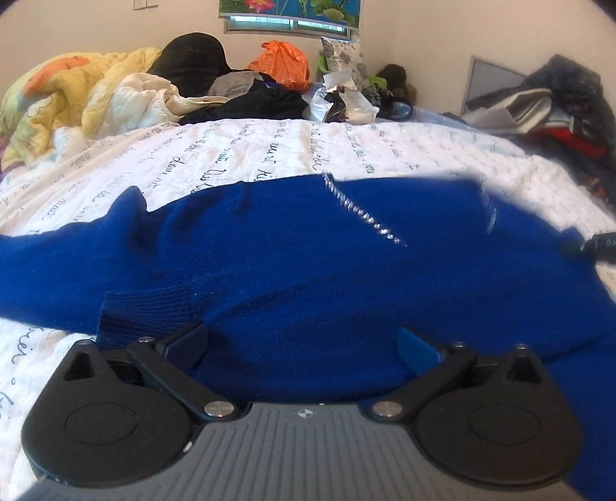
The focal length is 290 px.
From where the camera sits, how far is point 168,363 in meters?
0.078

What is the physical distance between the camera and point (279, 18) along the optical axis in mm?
1554

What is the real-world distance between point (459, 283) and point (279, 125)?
0.440 meters

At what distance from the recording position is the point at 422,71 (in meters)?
2.018

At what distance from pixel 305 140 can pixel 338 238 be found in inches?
10.61

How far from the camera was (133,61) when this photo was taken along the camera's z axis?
0.546 meters

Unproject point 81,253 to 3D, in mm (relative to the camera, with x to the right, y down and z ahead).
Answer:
(-177, -3, 179)

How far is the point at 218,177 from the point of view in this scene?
300 millimetres

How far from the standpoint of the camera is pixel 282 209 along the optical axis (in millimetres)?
241

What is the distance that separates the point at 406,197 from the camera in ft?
0.856

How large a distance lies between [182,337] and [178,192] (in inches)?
8.18

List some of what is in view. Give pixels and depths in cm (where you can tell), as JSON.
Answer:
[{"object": "orange plastic bag", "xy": [285, 66], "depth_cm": 113.3}, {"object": "blue knitted sweater", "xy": [308, 270], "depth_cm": 18.3}, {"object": "yellow quilt", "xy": [77, 89]}, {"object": "black bag", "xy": [189, 54], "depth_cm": 61.8}, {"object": "white bedspread", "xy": [270, 154], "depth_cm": 36.0}, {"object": "ribbed cuff", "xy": [146, 312], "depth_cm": 14.1}]

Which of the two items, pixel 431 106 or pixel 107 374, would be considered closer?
pixel 107 374

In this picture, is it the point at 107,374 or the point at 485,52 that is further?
the point at 485,52

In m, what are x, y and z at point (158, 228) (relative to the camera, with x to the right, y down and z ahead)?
(-0.113, -0.023, 0.206)

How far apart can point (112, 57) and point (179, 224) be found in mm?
834

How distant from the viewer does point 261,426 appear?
0.176 ft

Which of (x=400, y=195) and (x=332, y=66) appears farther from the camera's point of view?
(x=332, y=66)
